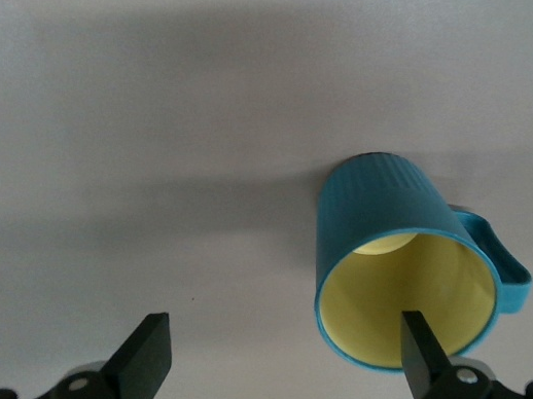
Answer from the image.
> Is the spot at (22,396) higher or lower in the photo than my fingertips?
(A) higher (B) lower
(B)
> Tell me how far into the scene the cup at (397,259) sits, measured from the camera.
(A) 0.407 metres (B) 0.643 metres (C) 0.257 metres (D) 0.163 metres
(C)
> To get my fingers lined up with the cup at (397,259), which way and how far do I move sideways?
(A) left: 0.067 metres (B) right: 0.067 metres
(B)
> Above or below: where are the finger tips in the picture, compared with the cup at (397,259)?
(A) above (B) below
(B)
